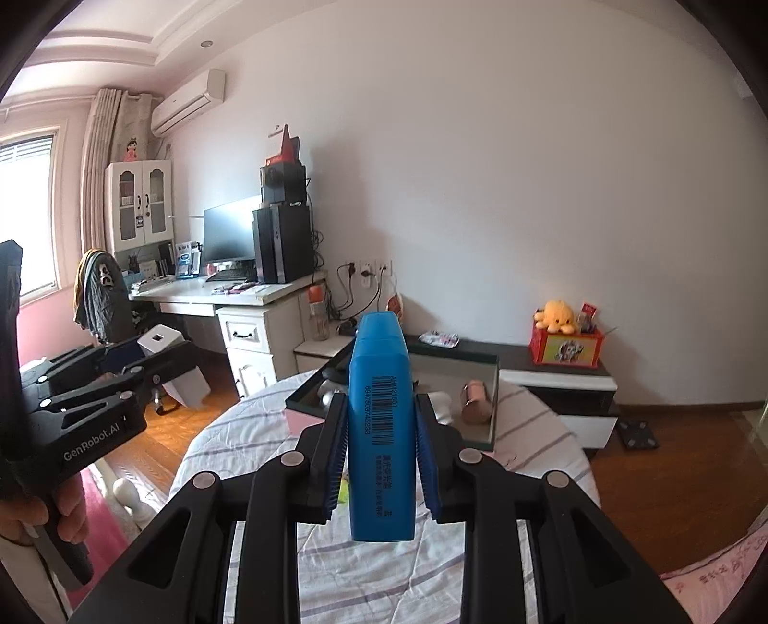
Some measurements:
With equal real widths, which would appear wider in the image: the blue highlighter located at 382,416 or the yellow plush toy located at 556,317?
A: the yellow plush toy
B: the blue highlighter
B
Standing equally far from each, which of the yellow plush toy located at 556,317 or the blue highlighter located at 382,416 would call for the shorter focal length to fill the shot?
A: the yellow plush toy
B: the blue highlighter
A
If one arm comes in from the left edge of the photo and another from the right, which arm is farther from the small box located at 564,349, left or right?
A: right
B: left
B
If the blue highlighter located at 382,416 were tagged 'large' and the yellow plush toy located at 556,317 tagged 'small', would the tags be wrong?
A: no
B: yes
B
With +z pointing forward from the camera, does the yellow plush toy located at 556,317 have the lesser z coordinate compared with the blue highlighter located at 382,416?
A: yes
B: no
B
